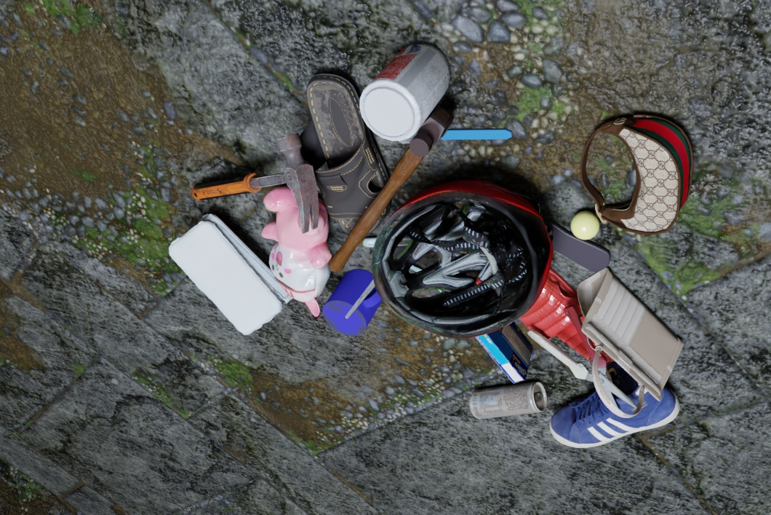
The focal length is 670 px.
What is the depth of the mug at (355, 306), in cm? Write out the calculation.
Edges: (370, 272), (333, 328)
True size across the view ≈ 11.5 cm
Size in pixels = sqrt((370 - 333)^2 + (328 - 272)^2) = 67 px
Depth = focal length * true size / size in pixels = 670 * 11.5 / 67 = 115.0 cm
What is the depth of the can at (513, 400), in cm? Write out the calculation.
Edges: (469, 404), (546, 395)
True size across the view ≈ 14.1 cm
Size in pixels = sqrt((546 - 469)^2 + (404 - 395)^2) = 78 px
Depth = focal length * true size / size in pixels = 670 * 14.1 / 78 = 121.1 cm
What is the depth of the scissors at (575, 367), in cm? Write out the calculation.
Edges: (533, 329), (619, 415)
True size across the view ≈ 18.4 cm
Size in pixels = sqrt((619 - 533)^2 + (415 - 329)^2) = 122 px
Depth = focal length * true size / size in pixels = 670 * 18.4 / 122 = 101.0 cm
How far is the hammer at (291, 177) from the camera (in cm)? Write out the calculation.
Edges: (191, 189), (318, 189)
True size across the view ≈ 19.5 cm
Size in pixels = 318 - 191 = 127 px
Depth = focal length * true size / size in pixels = 670 * 19.5 / 127 = 102.9 cm
